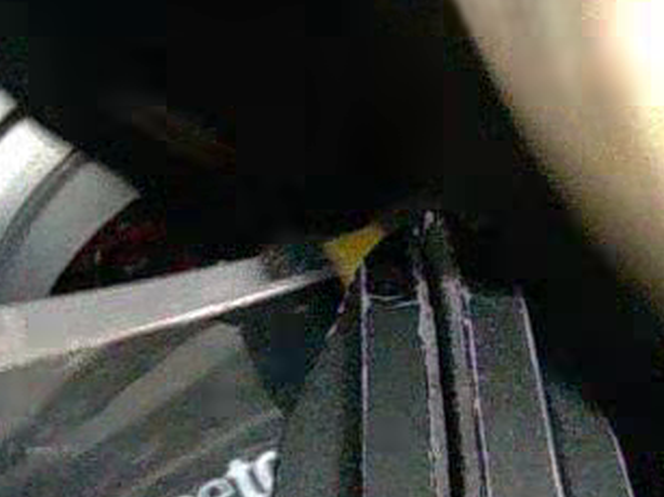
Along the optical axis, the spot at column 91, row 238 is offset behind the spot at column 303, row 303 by 33.6 centimeters.
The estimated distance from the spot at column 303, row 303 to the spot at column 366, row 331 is 3.6 centimeters.
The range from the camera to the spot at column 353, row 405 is 7.9 centimeters.
